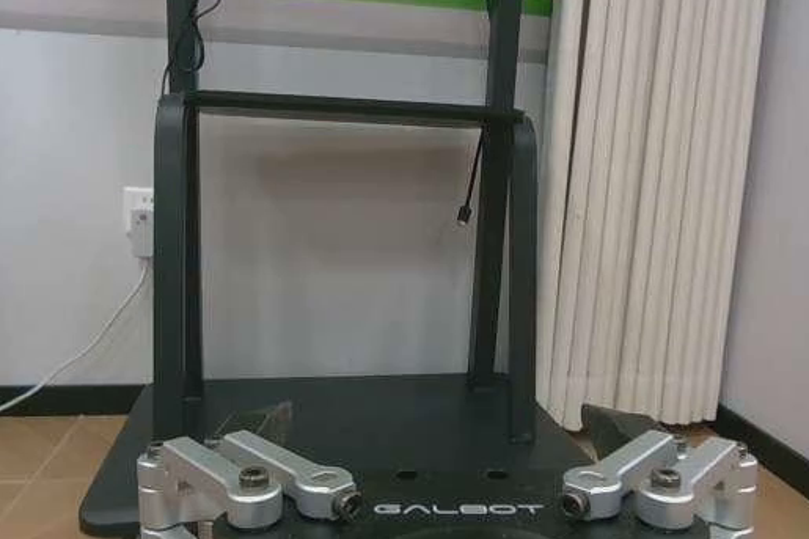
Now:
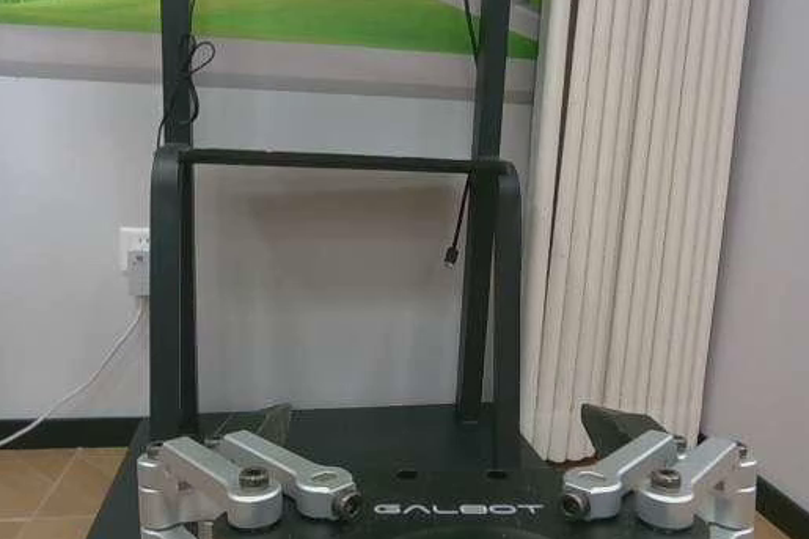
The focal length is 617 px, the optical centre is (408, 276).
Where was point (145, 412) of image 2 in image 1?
[148, 378]
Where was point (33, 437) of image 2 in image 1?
[33, 403]
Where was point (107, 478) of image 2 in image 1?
[107, 442]
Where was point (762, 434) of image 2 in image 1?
[787, 400]
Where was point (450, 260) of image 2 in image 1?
[462, 218]
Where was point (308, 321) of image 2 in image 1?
[316, 286]
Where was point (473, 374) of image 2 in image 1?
[486, 340]
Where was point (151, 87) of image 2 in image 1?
[156, 41]
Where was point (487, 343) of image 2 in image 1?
[500, 308]
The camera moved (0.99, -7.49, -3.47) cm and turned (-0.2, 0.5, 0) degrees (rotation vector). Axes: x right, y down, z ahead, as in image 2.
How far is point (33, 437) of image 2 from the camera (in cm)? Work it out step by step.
Same point in image 1: (33, 403)
Lens distortion: small
With the camera's turn undone = (33, 403) rotated by (0.2, -0.5, 0) degrees = (26, 401)
Shift in y = 401 − 437 = -36 px
Pixels from centre = 401 − 276 = 125 px
Depth = (focal length × move down − pixels from centre × move ahead) / shift = (617 × (-7.49) − 125 × (-3.47)) / (-36) = (-4621.33 − (-433.75)) / (-36) = -4187.58 / (-36) = 116.3 cm
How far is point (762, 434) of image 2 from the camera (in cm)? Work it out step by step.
Same point in image 1: (787, 400)
Lens distortion: small
With the camera's turn undone = (787, 400) rotated by (0.2, -0.5, 0) degrees = (779, 397)
Shift in y = 397 − 434 = -37 px
Pixels from centre = 397 − 276 = 121 px
Depth = (focal length × move down − pixels from centre × move ahead) / shift = (617 × (-7.49) − 121 × (-3.47)) / (-37) = (-4621.33 − (-419.87)) / (-37) = -4201.46 / (-37) = 113.6 cm
